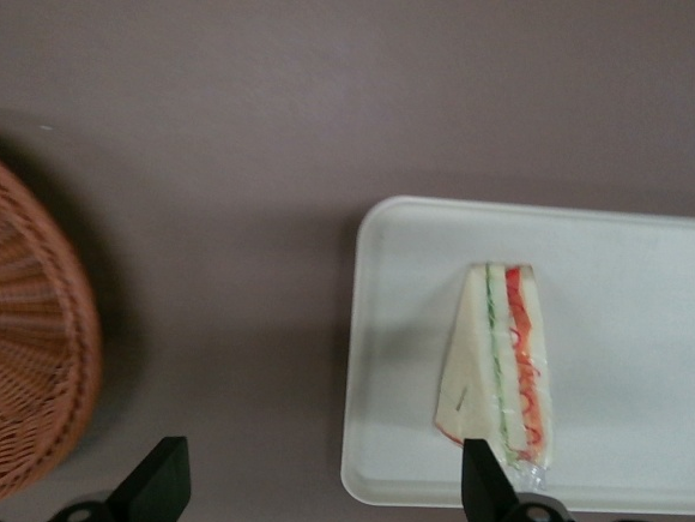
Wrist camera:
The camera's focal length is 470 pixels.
sideways and vertical correction to aim the gripper at the tray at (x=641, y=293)? Tell me briefly. Slide 9.3 inches to the right and 0.7 inches up.
What's the straight-line gap from fingertip to the basket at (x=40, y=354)? Tell me briefly. About 11.6 inches.
how much further does the gripper need to advance to be level with the tray
Tell me briefly. The tray: 8.3 inches.
